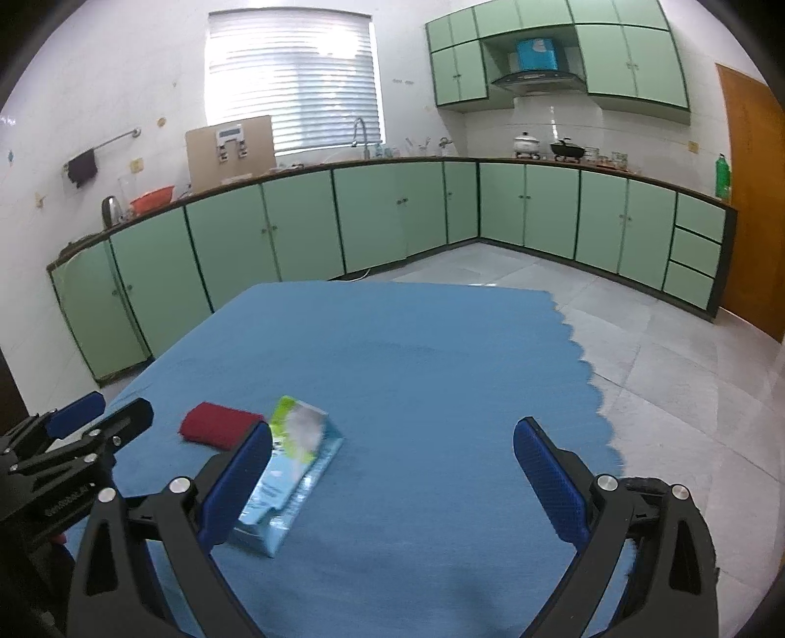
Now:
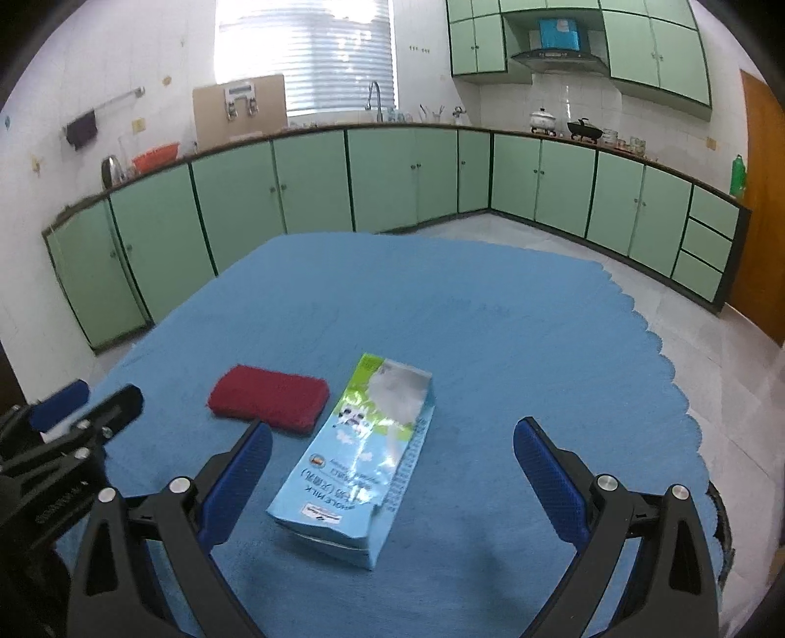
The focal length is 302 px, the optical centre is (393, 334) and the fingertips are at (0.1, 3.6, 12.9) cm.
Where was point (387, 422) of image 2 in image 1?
[297, 449]
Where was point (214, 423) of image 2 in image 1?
[185, 446]
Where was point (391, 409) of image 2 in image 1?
[300, 439]
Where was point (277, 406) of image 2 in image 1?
[231, 434]
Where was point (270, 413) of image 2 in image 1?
[226, 439]
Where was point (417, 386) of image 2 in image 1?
[317, 422]
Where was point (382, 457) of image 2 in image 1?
[290, 475]
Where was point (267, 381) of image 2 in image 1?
[222, 415]
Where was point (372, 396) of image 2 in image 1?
[288, 428]
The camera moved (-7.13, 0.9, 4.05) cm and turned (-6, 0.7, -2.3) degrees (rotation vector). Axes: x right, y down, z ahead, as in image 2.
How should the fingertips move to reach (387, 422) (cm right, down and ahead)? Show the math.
In image 1: (297, 449)
Lens distortion: too large to triangulate
Estimated depth ≈ 15.2 cm
Right of the camera ≈ -0.3 cm
Down from the camera ≈ 4.6 cm
From the fingertips = (right, down, depth) - fingertips = (-0.3, 4.6, 15.2) - (0.1, 3.6, 12.9) = (-0.4, 1.0, 2.3) cm
Is that point where the fingertips would close? no
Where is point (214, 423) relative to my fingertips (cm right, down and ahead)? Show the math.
In image 1: (185, 446)
Lens distortion: too large to triangulate
Estimated depth ≈ 18.5 cm
Right of the camera ≈ -13.0 cm
Down from the camera ≈ 6.5 cm
From the fingertips = (right, down, depth) - fingertips = (-13.0, 6.5, 18.5) - (0.1, 3.6, 12.9) = (-13.1, 2.9, 5.6) cm
Is that point where the fingertips would close? no
